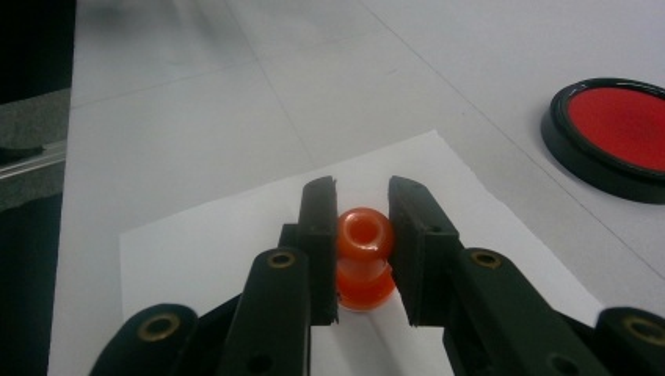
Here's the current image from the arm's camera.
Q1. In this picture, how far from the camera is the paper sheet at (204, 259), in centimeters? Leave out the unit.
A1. 13.0

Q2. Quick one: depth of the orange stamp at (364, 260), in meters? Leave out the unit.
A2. 0.086

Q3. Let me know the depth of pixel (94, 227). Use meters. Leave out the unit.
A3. 0.139

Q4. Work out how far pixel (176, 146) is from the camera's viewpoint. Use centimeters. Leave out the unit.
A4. 16.7

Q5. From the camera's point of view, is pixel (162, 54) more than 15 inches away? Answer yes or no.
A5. No.

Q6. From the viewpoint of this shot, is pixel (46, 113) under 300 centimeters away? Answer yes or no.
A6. Yes.

